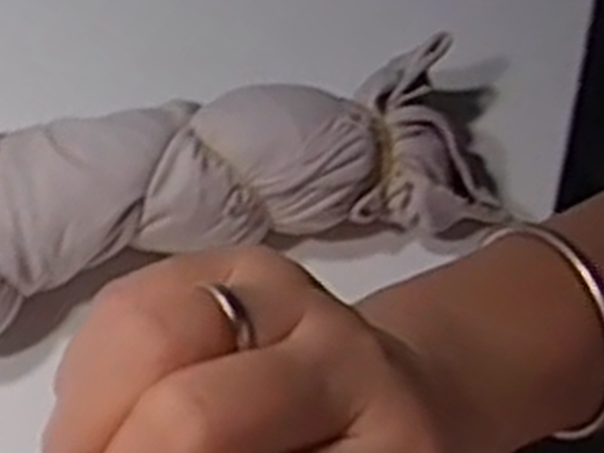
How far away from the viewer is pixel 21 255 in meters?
0.36

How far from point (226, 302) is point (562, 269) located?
144 mm

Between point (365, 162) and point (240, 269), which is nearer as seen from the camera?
point (240, 269)

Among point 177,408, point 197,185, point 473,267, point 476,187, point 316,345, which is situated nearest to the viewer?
point 177,408

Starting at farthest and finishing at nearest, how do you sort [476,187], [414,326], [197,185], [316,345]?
[476,187]
[197,185]
[414,326]
[316,345]

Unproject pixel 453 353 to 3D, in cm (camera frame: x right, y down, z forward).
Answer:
(3.8, 3.2, 30.2)

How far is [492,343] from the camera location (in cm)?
31.0

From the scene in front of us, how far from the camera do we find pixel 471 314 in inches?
12.19

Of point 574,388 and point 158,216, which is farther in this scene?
point 158,216

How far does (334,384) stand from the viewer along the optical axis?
0.723ft

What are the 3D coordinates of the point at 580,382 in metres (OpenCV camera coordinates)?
(0.076, 0.043, 0.330)

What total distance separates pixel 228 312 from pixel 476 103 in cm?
26.7

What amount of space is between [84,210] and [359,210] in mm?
97

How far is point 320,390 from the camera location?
0.22 m

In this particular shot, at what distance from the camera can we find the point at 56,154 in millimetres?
364

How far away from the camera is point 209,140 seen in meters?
0.38

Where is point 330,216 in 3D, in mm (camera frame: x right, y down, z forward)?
(10, -3, 402)

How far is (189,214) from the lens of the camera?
0.38 meters

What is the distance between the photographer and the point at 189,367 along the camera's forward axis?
207 millimetres

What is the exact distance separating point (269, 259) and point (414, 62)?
0.20 metres

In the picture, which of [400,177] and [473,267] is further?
[400,177]

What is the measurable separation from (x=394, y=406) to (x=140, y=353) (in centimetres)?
5.1

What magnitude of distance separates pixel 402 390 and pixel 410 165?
0.595ft
